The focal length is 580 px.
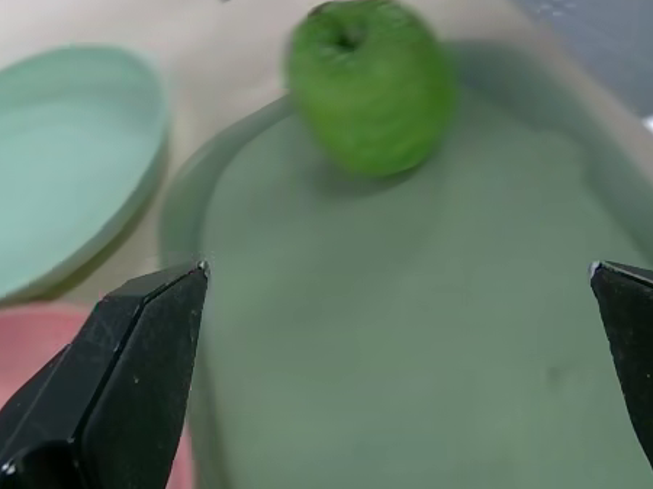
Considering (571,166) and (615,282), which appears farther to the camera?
(571,166)

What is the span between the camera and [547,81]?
0.867 ft

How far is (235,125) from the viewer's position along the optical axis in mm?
312

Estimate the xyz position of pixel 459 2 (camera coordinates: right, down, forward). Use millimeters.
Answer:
(75, -138, 322)

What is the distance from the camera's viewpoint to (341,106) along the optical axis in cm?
21.9

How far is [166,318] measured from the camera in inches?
3.27

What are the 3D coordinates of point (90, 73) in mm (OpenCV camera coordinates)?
(-150, -109, 371)

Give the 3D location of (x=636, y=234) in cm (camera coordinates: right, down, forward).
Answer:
(11.7, -0.4, 21.0)

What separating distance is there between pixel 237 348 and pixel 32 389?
6.76 inches

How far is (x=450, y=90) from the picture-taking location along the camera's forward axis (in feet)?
0.766

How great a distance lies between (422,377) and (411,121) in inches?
3.89

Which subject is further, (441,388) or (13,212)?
(13,212)

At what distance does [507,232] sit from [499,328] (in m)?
0.042

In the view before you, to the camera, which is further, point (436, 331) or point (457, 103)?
point (457, 103)

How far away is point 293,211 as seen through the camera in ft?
0.873

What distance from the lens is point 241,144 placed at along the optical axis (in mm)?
302

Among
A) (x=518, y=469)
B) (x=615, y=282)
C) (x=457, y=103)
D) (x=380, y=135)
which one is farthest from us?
(x=457, y=103)

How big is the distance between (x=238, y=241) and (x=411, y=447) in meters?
0.123

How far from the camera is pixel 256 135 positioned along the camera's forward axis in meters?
0.302

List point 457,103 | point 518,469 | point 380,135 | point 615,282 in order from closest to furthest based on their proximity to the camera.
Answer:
1. point 615,282
2. point 518,469
3. point 380,135
4. point 457,103

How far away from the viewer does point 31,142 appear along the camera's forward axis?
0.363m

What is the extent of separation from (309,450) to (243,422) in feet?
0.096
